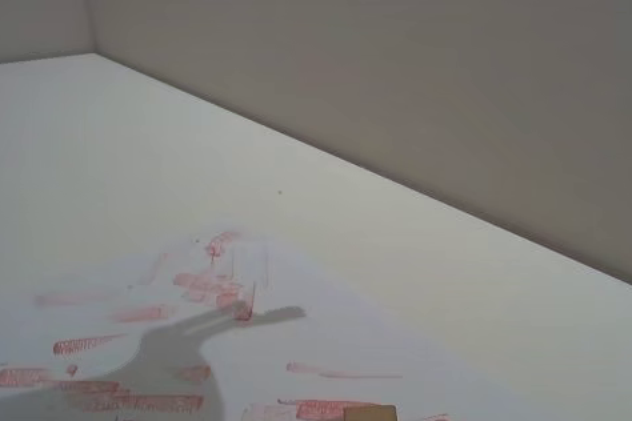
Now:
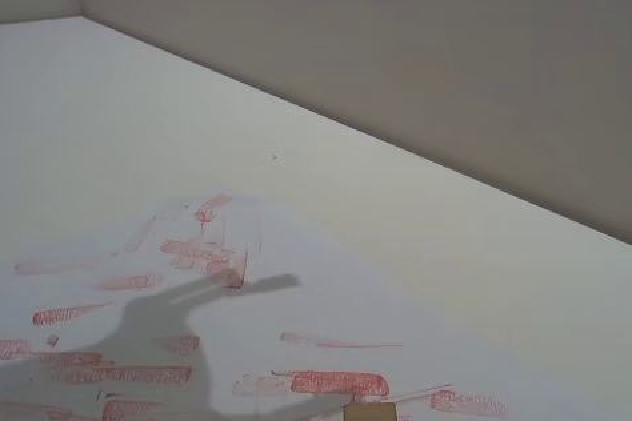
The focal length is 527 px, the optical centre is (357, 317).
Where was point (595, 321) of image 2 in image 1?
[584, 353]
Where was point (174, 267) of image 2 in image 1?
[186, 299]
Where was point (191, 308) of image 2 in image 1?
[203, 339]
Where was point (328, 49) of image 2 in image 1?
[332, 91]
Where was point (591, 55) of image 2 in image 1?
[579, 103]
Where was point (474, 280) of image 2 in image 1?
[469, 313]
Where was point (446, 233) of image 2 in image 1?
[443, 268]
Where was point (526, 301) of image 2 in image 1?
[518, 334]
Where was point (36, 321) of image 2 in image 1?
[57, 351]
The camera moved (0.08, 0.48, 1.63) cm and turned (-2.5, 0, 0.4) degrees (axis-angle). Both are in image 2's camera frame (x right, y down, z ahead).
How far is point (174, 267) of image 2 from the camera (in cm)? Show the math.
Match in image 1: (186, 299)
Lens distortion: small
With the camera's turn undone = (186, 299) rotated by (2.5, 0, -0.4) degrees = (185, 277)
Shift in x = 185 - 174 = 11 px
Pixels from centre = 185 - 357 = -172 px
Depth = (focal length × move right - pixels from centre × move ahead) / shift = (527 × 0.08 - (-172) × 1.63) / 11 = (42.16 - (-280.36)) / 11 = 322.52 / 11 = 29.3 cm
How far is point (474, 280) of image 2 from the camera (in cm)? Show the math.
Match in image 1: (469, 313)
Lens distortion: small
With the camera's turn undone = (469, 313) rotated by (2.5, 0, -0.4) degrees = (469, 289)
Shift in y = 289 - 280 = 9 px, too small to triangulate
Depth by eye ≈ 30.3 cm
